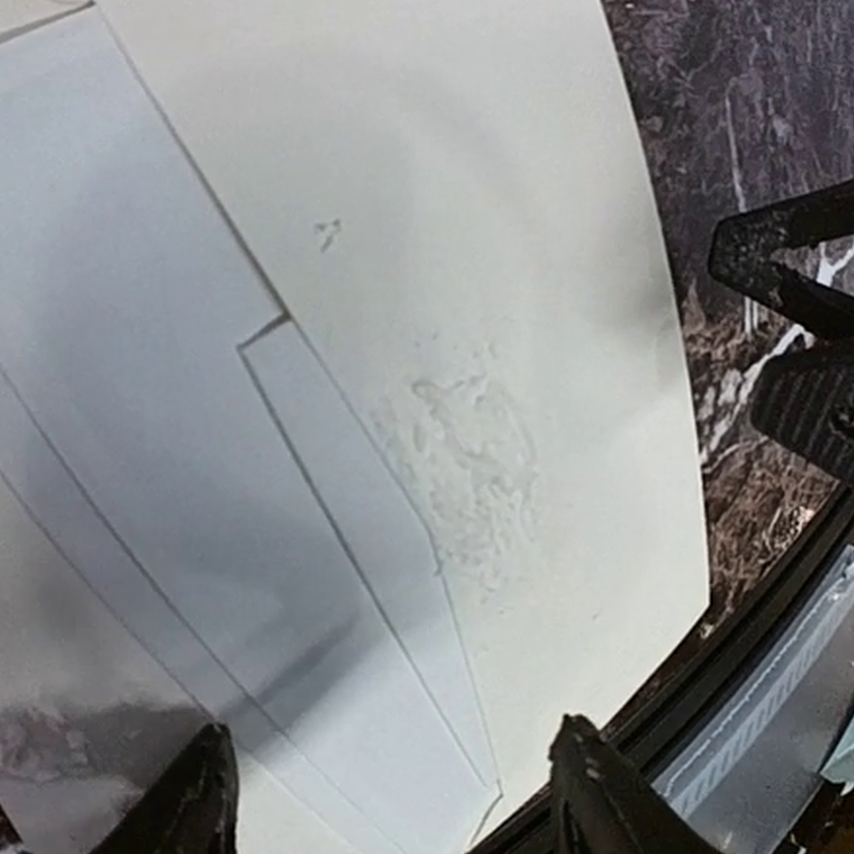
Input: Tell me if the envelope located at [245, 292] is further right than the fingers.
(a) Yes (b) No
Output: (b) No
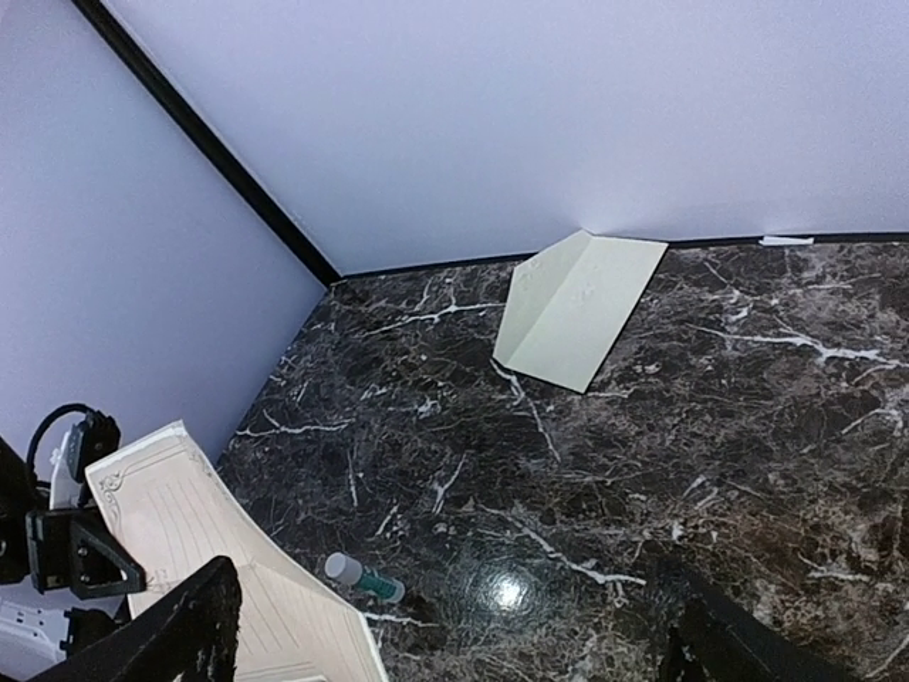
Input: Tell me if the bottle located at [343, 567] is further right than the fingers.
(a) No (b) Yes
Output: (a) No
